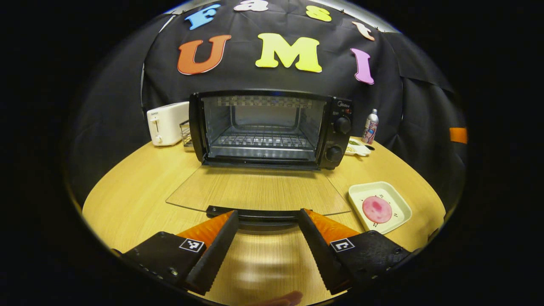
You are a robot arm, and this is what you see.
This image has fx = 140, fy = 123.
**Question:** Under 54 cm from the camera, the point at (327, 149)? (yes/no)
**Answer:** Yes.

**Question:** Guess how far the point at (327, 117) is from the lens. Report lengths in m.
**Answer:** 0.222 m.

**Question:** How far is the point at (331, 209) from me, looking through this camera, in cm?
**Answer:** 19.3 cm.

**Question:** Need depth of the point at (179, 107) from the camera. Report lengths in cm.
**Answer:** 37.0 cm.

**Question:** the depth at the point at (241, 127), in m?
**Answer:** 0.408 m.

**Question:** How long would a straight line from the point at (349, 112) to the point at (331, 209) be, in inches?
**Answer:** 7.8 in.

